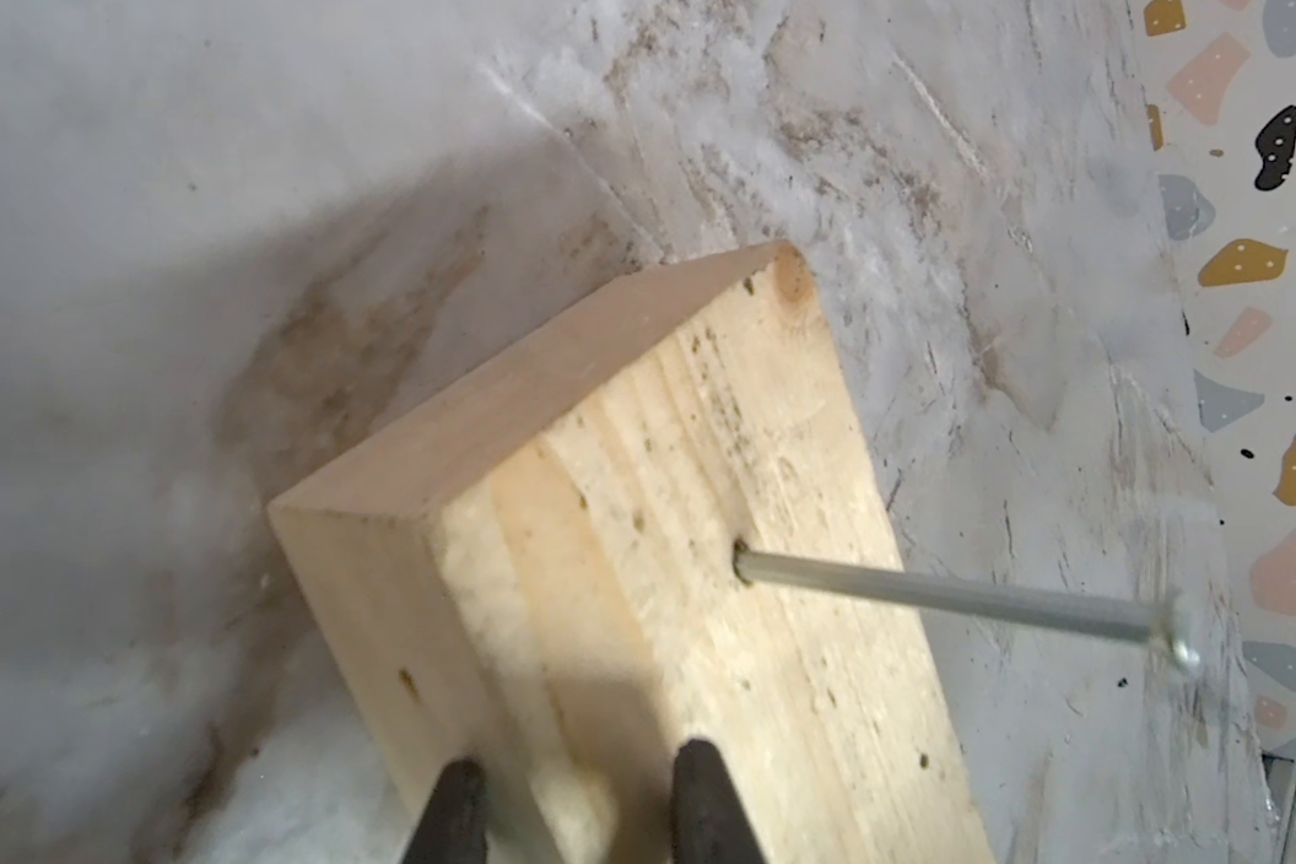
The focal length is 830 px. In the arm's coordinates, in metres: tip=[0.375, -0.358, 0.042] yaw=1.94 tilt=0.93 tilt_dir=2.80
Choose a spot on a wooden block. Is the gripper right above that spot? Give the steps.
Wooden block: pixel (547, 628)
Going straight down, the gripper lands at: (546, 803)
Offset right in the image ≈ -0.008 m
Offset up in the image ≈ 0.020 m
Image right, in the arm's axes = (cos(yaw), sin(yaw)) = (cos(1.94), sin(1.94)) = (-0.361, 0.933)
Image up, in the arm's axes = (-sin(yaw), cos(yaw)) = (-0.933, -0.361)
Move = offset right × image right + offset up × image up = -0.008 × (-0.361, 0.933) + 0.020 × (-0.933, -0.361) = (-0.016, -0.015) m
Goal = tip + move = (0.375, -0.358) + (-0.016, -0.015) = (0.359, -0.373) m
Length of the move = √((-0.016)² + (-0.015)²) = 0.022 m
Lined up (within 0.02 m)? 0.022 ≥ 0.02, so no
